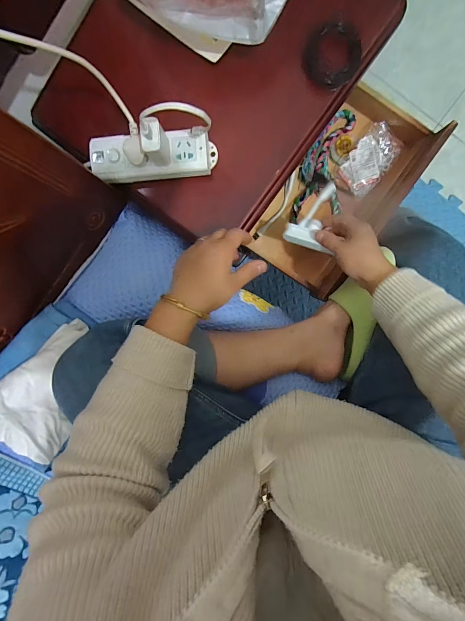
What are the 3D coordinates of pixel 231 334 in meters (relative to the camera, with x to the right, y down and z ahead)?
(-0.002, 0.038, 0.500)

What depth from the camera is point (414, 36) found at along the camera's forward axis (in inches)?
32.72

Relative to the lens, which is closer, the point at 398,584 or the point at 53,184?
the point at 398,584

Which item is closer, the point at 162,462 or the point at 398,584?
the point at 398,584

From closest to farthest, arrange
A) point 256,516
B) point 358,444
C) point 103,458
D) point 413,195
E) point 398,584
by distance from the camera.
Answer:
1. point 398,584
2. point 256,516
3. point 358,444
4. point 103,458
5. point 413,195

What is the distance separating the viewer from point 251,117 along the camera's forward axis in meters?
0.483

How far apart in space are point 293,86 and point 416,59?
67.0cm

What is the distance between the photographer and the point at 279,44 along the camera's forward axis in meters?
0.433

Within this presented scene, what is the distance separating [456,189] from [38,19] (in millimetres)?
1004

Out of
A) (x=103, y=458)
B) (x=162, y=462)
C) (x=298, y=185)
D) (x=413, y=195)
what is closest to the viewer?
(x=103, y=458)

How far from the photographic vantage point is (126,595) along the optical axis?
0.638 ft

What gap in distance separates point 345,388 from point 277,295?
0.450 meters

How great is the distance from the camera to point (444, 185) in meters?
0.876

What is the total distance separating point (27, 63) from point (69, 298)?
13.43 inches

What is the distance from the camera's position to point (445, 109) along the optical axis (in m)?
0.862

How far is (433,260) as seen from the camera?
1.533 feet

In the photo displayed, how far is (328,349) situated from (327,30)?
1.446ft

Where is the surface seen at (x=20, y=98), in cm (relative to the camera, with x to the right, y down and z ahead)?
(-31.0, -31.1, 45.2)

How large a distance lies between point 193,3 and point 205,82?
0.285 feet

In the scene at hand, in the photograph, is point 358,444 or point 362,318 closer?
point 358,444

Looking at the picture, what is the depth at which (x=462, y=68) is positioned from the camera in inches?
33.23

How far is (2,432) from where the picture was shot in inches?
17.78

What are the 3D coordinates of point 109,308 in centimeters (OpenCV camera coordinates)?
(-18.9, -0.3, 47.3)
